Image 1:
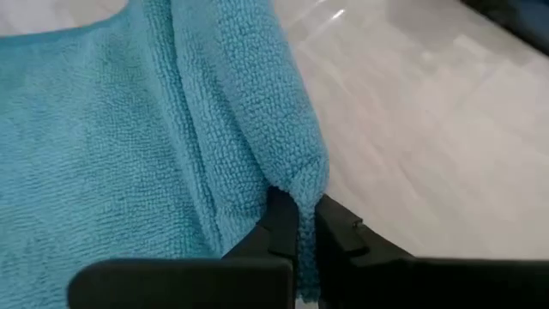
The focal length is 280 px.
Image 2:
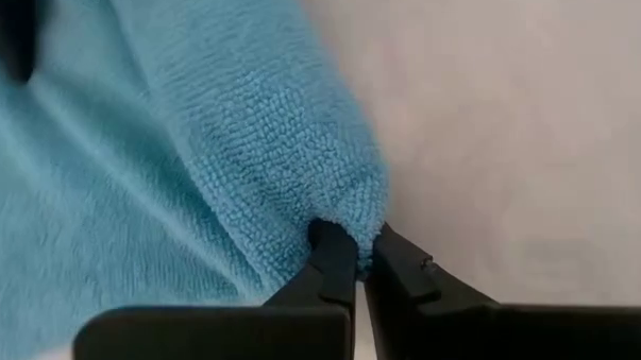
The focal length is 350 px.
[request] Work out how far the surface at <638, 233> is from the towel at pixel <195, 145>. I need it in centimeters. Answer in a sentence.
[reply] The direct distance between the surface at <638, 233> and the towel at pixel <195, 145> works out to 13.6 cm.
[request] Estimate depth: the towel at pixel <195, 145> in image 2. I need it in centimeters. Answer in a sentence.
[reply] From the lens, the towel at pixel <195, 145> in image 2 is about 11.7 cm away.
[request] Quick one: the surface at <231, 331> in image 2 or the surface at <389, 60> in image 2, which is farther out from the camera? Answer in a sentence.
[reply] For the surface at <389, 60> in image 2 versus the surface at <231, 331> in image 2, the deeper object is the surface at <389, 60> in image 2.
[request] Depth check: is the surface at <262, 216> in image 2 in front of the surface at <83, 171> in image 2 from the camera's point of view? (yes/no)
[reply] yes
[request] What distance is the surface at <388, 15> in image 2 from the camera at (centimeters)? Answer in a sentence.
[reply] From the look of it, the surface at <388, 15> in image 2 is 10.8 cm from the camera.
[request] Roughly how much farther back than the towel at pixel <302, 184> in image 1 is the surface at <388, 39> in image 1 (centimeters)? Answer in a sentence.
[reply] The depth of the surface at <388, 39> in image 1 exceeds that of the towel at pixel <302, 184> in image 1 by 4.1 cm.
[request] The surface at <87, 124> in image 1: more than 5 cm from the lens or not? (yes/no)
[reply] yes
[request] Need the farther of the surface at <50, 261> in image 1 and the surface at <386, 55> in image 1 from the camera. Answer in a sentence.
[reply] Between the surface at <50, 261> in image 1 and the surface at <386, 55> in image 1, the more distant from the lens is the surface at <386, 55> in image 1.
